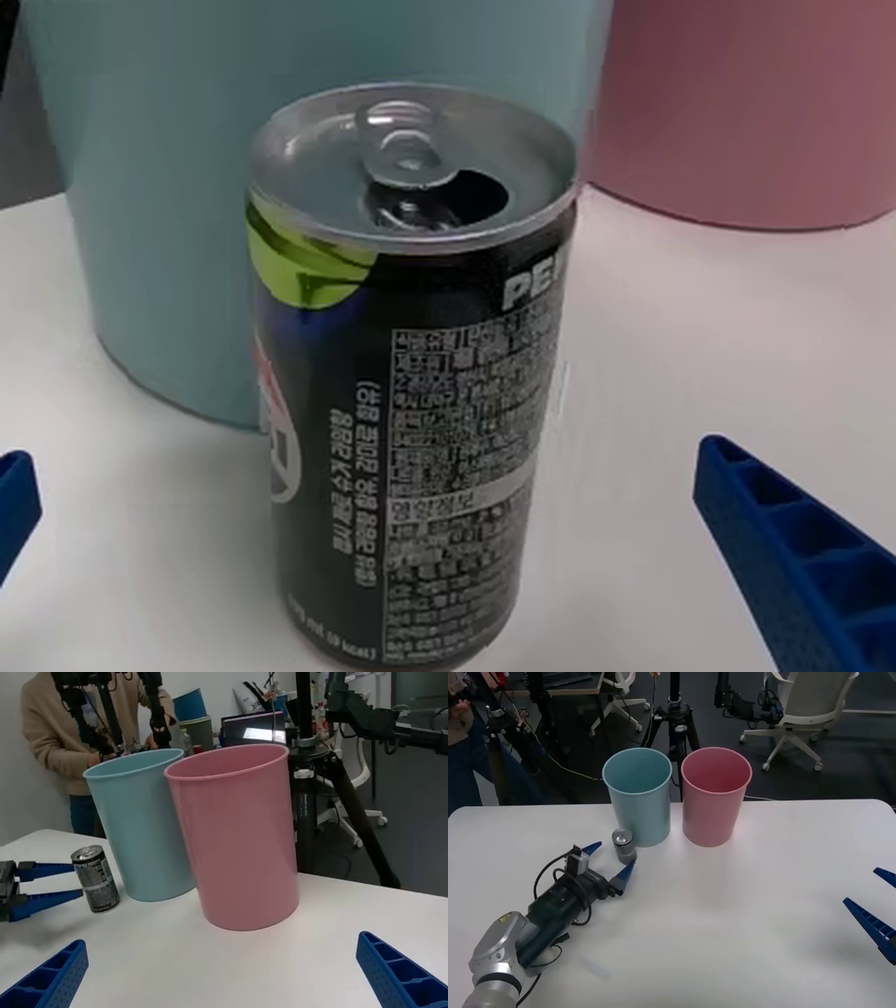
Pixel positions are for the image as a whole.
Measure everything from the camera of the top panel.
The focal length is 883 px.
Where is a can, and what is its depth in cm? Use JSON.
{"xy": [410, 377], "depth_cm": 12.8}
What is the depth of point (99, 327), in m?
0.249
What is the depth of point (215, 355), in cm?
21.7
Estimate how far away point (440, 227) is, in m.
0.123
